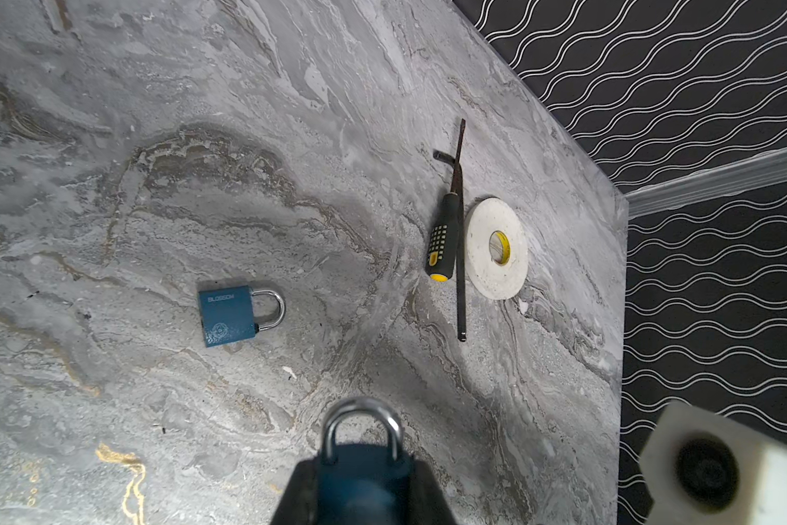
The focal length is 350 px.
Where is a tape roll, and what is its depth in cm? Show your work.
Pixel: (496, 273)
Opposite edges: (494, 197), (498, 299)
Span in the image = √((498 - 494)² + (299 - 197)²) = 102 px
True span ≈ 12.1 cm
Distance = focal length × true span / span in the image = 350 × 12.1 / 102 = 41.5 cm
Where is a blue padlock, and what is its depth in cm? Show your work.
Pixel: (365, 472)
Opposite edges: (317, 470), (408, 479)
Span in the image = √((408 - 317)² + (479 - 470)²) = 91 px
True span ≈ 2.2 cm
Distance = focal length × true span / span in the image = 350 × 2.2 / 91 = 8.5 cm
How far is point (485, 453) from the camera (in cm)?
39.9
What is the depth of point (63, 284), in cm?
21.3
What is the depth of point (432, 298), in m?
0.379
